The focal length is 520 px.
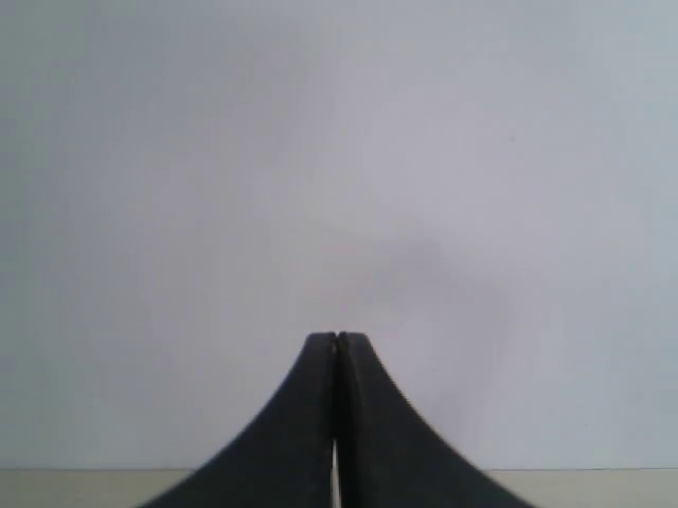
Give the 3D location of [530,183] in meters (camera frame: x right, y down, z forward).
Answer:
(0.260, -0.063, 0.705)

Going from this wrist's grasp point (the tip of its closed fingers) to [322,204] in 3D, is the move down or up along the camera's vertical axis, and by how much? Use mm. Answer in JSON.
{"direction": "up", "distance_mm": 65}

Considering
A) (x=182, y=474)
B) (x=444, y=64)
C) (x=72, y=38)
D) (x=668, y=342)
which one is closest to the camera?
(x=72, y=38)

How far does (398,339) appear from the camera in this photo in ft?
2.394

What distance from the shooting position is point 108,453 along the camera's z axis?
697mm

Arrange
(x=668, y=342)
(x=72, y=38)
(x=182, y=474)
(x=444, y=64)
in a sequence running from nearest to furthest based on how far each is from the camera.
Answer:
(x=72, y=38), (x=444, y=64), (x=182, y=474), (x=668, y=342)

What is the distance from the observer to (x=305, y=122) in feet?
2.101

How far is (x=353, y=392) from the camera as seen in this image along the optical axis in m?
0.090

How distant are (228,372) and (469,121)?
46.0 centimetres

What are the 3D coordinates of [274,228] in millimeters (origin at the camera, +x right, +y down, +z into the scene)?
(-79, -3, 669)

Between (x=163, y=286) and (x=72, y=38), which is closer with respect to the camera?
(x=72, y=38)

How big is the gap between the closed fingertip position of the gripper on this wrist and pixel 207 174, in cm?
55.3

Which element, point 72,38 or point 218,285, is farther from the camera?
point 218,285

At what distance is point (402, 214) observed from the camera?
0.687m

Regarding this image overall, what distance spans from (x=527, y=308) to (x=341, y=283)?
27.3 centimetres

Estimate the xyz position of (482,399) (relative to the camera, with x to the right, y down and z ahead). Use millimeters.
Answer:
(215, 249, 772)

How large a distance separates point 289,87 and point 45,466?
1.897ft

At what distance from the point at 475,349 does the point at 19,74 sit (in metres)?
0.668

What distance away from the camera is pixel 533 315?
75.4 centimetres

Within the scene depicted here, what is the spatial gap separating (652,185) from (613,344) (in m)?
0.240

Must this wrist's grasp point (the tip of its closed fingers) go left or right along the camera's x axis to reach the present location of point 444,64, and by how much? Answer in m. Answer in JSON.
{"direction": "right", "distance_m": 0.131}

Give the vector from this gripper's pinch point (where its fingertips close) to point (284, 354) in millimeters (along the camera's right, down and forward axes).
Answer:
(-73, 137, 594)

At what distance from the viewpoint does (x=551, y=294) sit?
0.752 meters

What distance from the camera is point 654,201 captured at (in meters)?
0.743

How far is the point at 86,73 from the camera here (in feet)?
1.932

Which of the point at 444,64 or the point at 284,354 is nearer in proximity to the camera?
the point at 444,64

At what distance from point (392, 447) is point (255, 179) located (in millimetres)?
595
